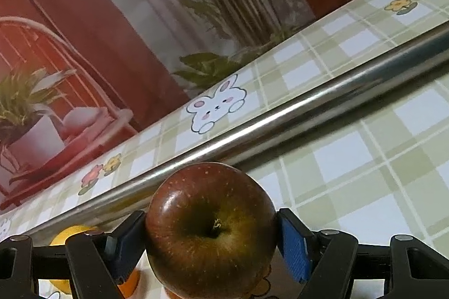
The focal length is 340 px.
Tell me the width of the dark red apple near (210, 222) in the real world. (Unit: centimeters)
I'd say 5.1 cm.

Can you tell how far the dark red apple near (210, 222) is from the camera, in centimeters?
Roughly 12.5 cm from the viewpoint.

